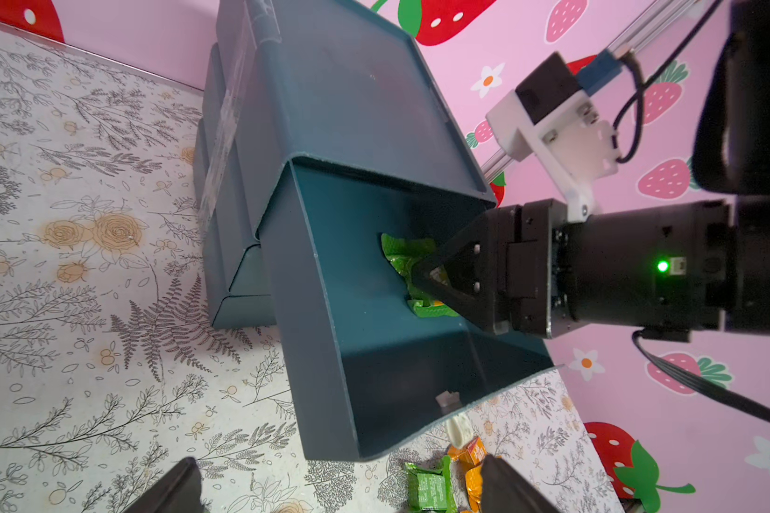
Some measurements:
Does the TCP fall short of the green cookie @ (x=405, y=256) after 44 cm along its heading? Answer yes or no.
No

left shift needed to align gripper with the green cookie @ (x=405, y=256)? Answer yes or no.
No

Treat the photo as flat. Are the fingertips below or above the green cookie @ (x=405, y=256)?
Below

